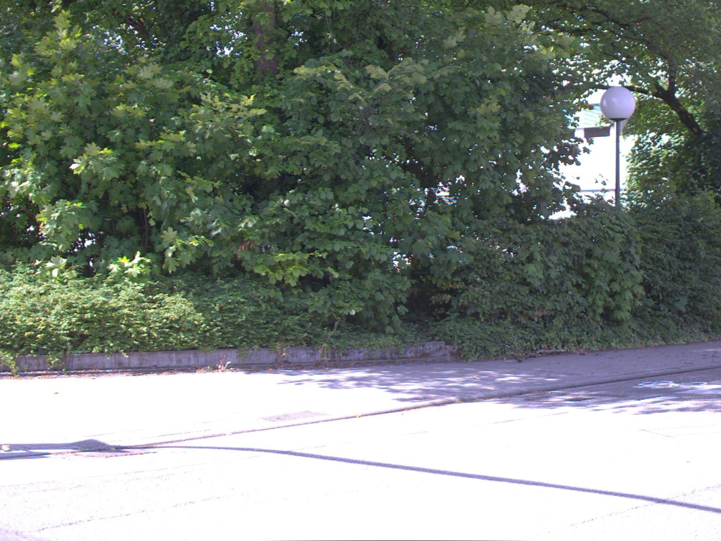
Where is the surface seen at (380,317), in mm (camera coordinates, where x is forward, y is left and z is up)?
(19687, -253, -595)

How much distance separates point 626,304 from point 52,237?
821 centimetres

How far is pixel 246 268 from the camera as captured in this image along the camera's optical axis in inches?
746

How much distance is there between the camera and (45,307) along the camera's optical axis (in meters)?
17.7

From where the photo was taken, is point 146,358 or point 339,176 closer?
point 146,358

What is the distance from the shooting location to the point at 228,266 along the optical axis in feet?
61.0

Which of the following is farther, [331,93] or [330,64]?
[331,93]

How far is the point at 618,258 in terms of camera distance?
2171 centimetres

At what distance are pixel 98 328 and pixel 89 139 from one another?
2.27 meters

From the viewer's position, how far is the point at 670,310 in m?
23.5

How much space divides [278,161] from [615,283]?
5.42 meters

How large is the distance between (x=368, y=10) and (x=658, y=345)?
6712 millimetres

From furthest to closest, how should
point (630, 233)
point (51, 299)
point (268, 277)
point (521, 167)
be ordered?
1. point (630, 233)
2. point (521, 167)
3. point (268, 277)
4. point (51, 299)

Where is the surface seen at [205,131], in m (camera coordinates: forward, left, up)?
(18.43, 1.85, 1.64)

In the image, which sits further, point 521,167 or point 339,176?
point 521,167

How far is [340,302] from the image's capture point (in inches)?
747

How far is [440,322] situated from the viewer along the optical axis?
20.5 metres

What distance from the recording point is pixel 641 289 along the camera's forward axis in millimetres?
22202

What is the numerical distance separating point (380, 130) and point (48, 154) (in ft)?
13.2

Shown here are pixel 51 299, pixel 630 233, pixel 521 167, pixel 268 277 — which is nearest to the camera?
pixel 51 299

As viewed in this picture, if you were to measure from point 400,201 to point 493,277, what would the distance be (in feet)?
5.63

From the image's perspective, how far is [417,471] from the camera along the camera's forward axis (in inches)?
420

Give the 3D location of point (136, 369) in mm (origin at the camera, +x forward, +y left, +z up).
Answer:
(17807, 2580, -1127)
